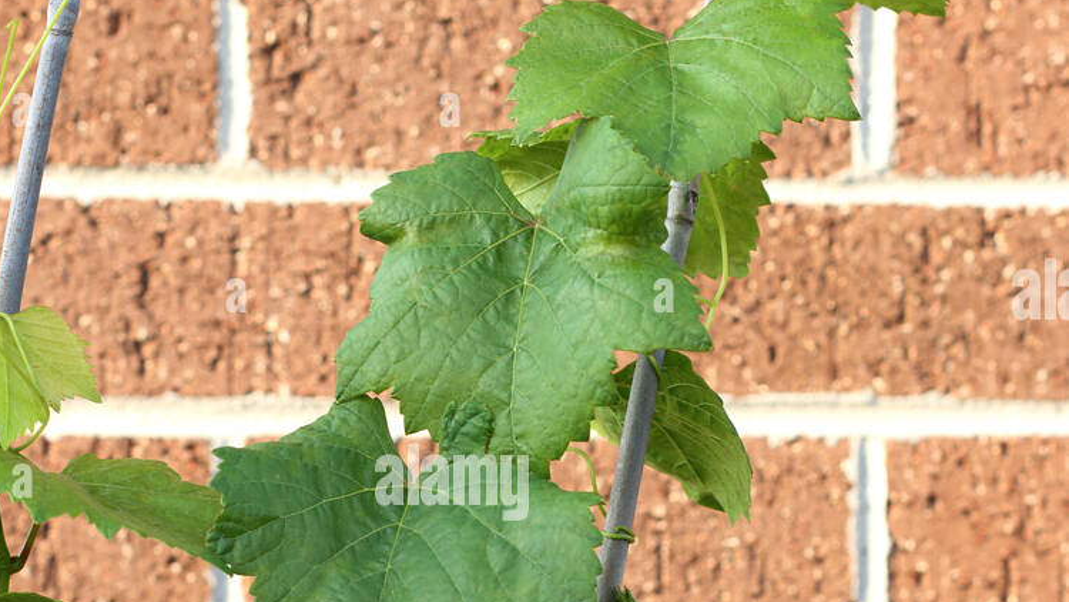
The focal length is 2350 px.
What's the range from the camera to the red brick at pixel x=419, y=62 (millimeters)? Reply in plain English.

The camera is separated from the red brick at pixel x=419, y=62 by 947mm.

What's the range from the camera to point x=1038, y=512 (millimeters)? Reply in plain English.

The camera is separated from point x=1038, y=512 by 960mm.

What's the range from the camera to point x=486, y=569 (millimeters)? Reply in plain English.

The camera is separated from point x=486, y=569 by 554mm.

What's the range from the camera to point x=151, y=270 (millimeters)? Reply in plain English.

The camera is separated from point x=151, y=270 by 947mm.

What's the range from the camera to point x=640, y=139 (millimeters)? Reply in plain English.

The camera is separated from point x=640, y=139 by 559mm.

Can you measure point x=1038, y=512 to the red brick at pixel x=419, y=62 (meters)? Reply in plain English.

Point x=1038, y=512 and the red brick at pixel x=419, y=62 are 0.311m apart.

